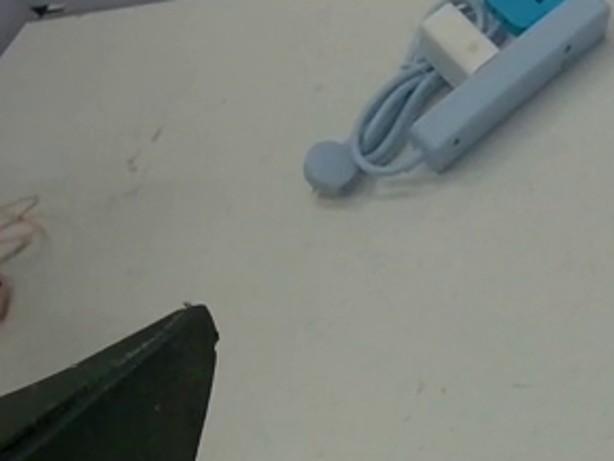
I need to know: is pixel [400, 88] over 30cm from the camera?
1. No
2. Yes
2. Yes
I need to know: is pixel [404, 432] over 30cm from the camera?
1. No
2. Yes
2. Yes
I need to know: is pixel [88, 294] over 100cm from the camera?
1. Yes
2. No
2. No
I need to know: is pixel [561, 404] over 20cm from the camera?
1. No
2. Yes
2. Yes
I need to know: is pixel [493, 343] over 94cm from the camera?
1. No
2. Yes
1. No
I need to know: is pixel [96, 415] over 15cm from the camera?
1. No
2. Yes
1. No
